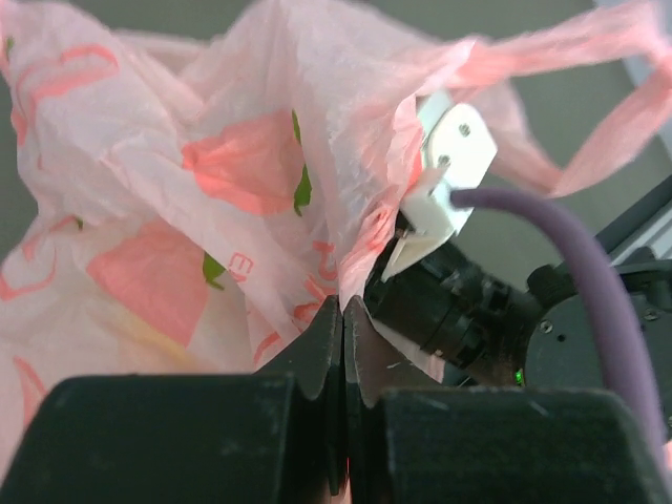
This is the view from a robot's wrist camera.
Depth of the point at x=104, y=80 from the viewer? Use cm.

19.0 centimeters.

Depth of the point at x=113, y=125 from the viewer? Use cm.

18.8 centimeters.

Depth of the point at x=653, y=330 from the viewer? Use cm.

14.1 centimeters.

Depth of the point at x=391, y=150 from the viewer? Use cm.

15.2 centimeters.

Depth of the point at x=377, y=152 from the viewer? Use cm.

15.5 centimeters.

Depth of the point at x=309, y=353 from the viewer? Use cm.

9.2 centimeters.

